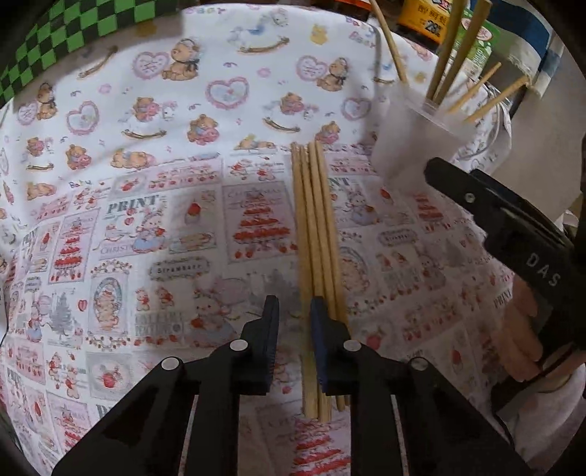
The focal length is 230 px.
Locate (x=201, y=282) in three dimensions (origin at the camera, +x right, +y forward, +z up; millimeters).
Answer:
(-57, 133, -24)

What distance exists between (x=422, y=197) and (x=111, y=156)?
321mm

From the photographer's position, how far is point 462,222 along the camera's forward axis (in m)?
0.207

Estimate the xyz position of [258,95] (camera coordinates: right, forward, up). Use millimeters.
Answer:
(-28, 161, 127)

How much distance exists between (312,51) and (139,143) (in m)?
0.169

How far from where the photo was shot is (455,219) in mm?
206

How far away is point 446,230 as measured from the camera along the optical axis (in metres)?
0.194

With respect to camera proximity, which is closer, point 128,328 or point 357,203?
point 128,328

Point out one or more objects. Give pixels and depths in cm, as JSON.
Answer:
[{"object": "chopsticks", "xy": [317, 234], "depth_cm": 16.3}]

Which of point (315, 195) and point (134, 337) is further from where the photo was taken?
point (315, 195)

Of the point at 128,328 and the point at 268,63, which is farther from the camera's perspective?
the point at 268,63

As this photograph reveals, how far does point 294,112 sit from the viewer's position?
187 millimetres

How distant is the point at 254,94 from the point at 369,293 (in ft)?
0.598

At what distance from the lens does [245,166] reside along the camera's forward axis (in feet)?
0.636

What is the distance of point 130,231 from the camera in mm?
142

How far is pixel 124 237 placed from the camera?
138 mm

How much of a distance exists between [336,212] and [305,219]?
0.029 metres

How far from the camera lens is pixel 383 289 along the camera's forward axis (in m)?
0.149
